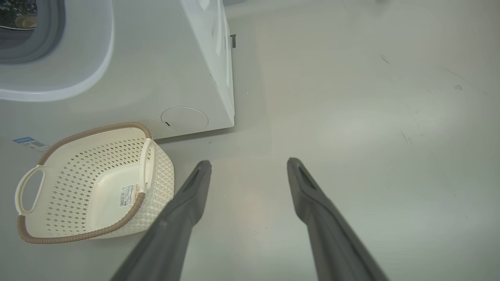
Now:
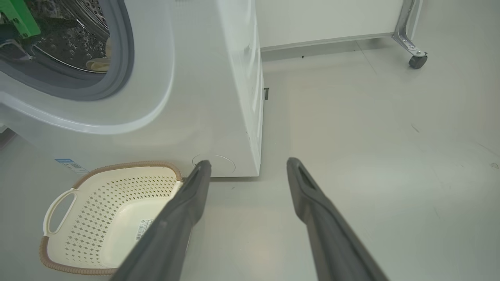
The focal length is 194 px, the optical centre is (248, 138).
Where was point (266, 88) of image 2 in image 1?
[232, 35]
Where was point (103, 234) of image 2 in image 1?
[85, 207]
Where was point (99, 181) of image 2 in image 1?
[66, 154]
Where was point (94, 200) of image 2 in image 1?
[66, 174]
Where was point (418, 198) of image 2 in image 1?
[386, 126]
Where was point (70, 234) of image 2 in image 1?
[48, 210]
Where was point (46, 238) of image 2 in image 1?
[22, 217]
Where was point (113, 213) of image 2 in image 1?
[91, 185]
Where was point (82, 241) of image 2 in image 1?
[63, 216]
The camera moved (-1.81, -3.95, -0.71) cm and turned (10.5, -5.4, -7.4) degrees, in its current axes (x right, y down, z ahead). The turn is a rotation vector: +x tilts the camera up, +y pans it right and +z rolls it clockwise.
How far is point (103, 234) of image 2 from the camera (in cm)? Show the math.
In image 1: (85, 207)
Lens distortion: too large to triangulate
Depth by eye ≈ 48.9 cm
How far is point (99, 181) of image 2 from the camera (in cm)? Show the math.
In image 1: (66, 154)
Lens distortion: too large to triangulate
Depth by eye ≈ 48.7 cm
